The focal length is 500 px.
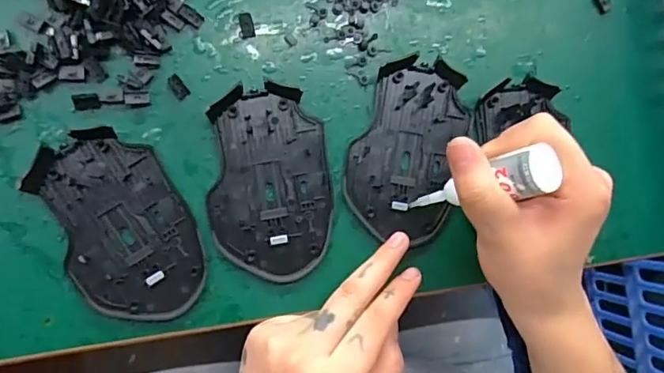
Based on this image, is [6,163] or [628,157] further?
[628,157]

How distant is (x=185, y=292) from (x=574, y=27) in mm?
309

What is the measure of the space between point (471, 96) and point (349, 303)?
0.154 meters

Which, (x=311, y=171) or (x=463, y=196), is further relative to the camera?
(x=311, y=171)

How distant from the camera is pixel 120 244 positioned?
290mm

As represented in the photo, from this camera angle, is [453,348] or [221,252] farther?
[453,348]

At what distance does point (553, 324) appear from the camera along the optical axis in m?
0.272

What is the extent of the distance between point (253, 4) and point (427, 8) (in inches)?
4.40

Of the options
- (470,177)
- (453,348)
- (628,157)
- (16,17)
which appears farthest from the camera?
(453,348)

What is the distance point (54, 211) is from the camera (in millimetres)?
285

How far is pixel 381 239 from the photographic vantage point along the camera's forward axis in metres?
0.314

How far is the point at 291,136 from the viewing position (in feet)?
1.010

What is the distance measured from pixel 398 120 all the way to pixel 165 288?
0.176 meters

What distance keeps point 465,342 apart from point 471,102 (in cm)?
23.8

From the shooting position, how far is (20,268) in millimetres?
285

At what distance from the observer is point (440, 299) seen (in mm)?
453

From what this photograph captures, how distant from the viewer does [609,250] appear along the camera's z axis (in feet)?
1.110

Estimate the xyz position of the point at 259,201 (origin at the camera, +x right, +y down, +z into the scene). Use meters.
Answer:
(-0.044, 0.009, 0.303)

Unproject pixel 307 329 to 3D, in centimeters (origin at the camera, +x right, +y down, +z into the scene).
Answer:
(-1.4, 7.8, 27.3)

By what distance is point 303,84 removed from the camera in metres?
0.310

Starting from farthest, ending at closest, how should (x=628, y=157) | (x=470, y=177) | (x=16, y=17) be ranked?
1. (x=628, y=157)
2. (x=16, y=17)
3. (x=470, y=177)

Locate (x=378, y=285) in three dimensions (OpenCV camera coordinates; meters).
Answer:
(0.027, 0.057, 0.287)

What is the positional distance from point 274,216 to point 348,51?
0.114 meters
